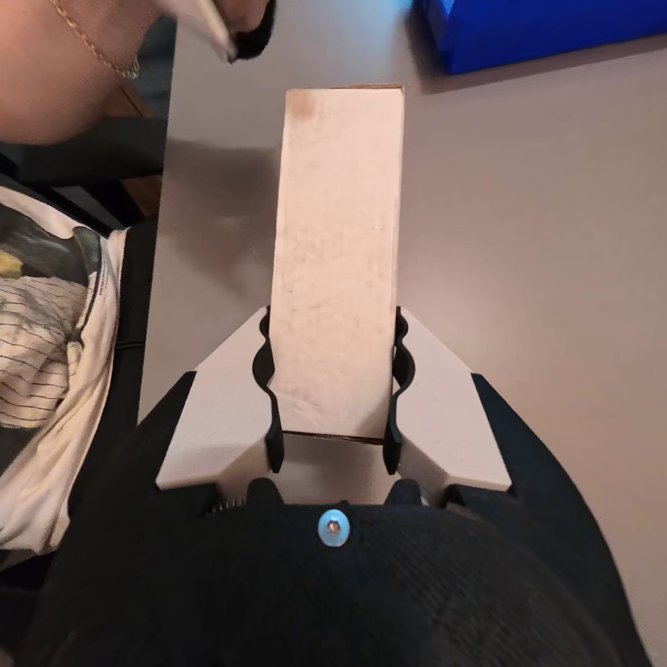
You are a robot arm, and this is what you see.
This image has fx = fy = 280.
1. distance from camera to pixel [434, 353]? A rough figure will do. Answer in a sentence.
It's 10cm away.
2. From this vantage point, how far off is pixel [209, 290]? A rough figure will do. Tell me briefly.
About 26cm from the camera.
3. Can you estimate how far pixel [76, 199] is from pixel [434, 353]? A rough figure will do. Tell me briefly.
Somewhere around 59cm.
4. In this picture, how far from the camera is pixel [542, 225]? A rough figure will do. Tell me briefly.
24cm, roughly.
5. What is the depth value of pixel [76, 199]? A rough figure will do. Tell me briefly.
44cm, roughly.
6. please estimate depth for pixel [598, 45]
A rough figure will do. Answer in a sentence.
It's about 28cm away.
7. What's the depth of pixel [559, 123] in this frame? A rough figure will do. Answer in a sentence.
I'd estimate 26cm.
